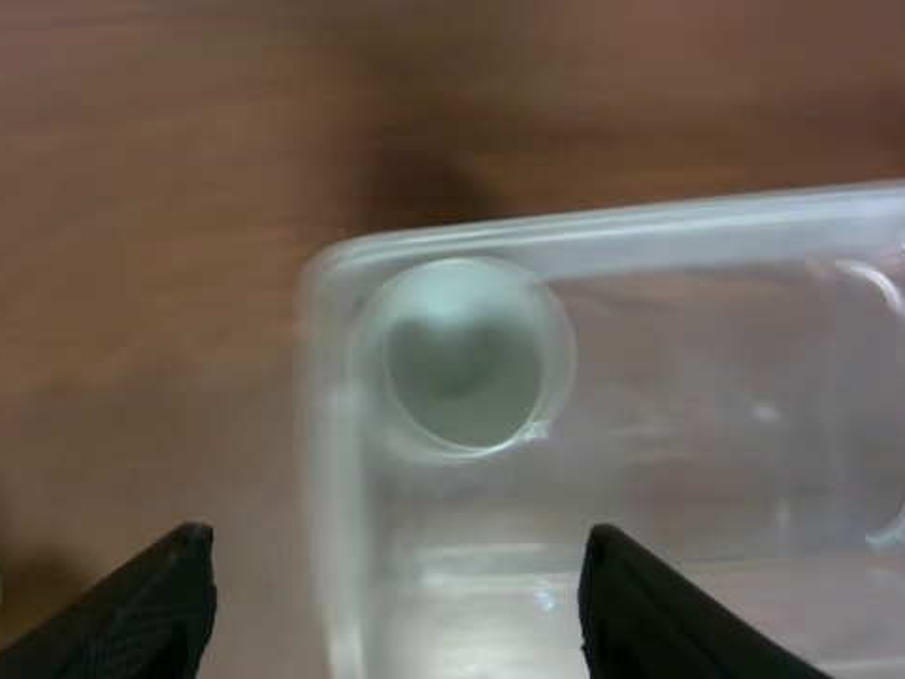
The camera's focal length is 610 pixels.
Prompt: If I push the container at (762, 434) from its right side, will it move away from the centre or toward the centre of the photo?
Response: toward the centre

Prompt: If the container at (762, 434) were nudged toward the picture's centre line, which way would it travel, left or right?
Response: left

